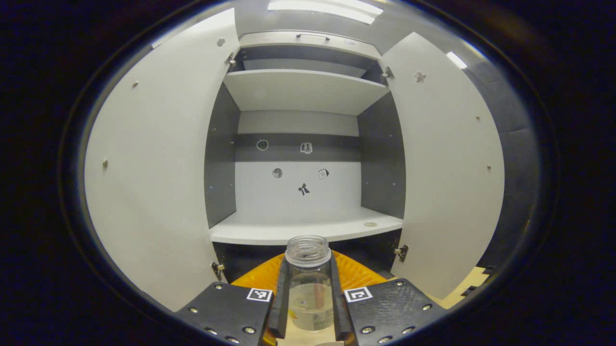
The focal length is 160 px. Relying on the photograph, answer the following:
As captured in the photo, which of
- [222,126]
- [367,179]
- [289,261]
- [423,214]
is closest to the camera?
[289,261]

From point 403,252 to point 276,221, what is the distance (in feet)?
1.272

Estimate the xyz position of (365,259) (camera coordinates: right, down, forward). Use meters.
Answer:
(0.214, 0.352, 0.462)

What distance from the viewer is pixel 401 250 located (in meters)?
0.323

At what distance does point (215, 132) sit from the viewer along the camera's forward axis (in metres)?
0.342

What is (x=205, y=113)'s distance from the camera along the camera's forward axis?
0.252 meters

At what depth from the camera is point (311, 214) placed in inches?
23.62

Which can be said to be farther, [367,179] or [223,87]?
[367,179]

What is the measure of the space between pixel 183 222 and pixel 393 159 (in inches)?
21.48

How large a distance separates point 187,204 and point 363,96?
2.008 feet

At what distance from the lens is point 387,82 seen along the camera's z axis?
1.246ft

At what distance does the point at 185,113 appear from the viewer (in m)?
0.180

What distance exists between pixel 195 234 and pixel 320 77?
538mm

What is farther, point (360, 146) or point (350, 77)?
point (360, 146)

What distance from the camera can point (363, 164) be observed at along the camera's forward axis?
0.615 meters

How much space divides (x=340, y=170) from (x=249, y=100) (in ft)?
1.596

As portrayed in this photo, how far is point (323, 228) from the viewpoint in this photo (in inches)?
14.58

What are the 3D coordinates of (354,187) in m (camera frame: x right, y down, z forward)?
(0.201, 0.057, 0.643)

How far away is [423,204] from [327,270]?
316 mm

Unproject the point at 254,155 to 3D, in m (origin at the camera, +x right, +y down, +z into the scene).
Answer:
(-0.205, -0.086, 0.564)

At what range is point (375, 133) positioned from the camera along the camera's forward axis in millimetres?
514

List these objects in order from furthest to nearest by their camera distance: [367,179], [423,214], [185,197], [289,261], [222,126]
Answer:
[367,179] → [222,126] → [423,214] → [185,197] → [289,261]

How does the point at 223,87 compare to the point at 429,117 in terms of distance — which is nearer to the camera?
the point at 429,117
